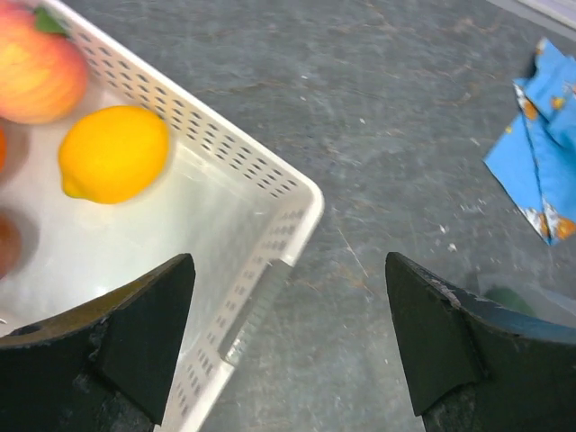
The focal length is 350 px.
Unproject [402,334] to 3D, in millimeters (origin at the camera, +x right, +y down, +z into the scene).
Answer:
(39, 43, 125)

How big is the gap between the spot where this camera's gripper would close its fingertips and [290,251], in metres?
0.11

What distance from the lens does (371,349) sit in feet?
1.20

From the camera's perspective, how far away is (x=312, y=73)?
14.85 inches

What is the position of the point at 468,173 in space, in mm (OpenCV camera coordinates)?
(218, -53, 436)

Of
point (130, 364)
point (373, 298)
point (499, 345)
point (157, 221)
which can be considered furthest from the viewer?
point (373, 298)

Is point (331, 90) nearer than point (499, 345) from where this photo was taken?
No

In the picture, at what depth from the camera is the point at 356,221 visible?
0.38 metres

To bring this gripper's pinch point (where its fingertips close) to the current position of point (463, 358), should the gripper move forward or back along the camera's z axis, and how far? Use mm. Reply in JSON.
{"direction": "back", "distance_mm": 68}

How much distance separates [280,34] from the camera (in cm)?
36.9

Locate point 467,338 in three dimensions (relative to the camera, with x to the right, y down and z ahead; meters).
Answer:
(0.040, 0.028, 0.079)

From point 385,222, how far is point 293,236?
16.0 centimetres

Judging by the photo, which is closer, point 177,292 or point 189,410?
point 177,292

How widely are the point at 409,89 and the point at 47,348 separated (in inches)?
17.27

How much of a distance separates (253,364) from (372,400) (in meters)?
0.13

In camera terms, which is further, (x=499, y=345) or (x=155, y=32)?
(x=155, y=32)

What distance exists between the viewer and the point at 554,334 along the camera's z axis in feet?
0.22

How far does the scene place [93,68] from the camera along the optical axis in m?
0.28

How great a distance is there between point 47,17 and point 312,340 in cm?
33.4

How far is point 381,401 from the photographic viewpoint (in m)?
0.36

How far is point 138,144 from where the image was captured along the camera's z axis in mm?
259

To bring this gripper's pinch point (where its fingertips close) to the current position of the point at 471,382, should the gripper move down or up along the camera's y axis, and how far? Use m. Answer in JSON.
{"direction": "down", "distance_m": 0.018}

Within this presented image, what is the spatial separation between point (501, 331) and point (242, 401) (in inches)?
11.78

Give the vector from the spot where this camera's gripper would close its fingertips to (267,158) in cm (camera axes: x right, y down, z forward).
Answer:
(-1.7, -6.2, 11.6)

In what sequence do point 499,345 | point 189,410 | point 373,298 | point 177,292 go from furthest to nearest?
point 373,298, point 189,410, point 177,292, point 499,345

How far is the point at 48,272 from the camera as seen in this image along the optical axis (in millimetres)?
276

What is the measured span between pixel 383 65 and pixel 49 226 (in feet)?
1.24
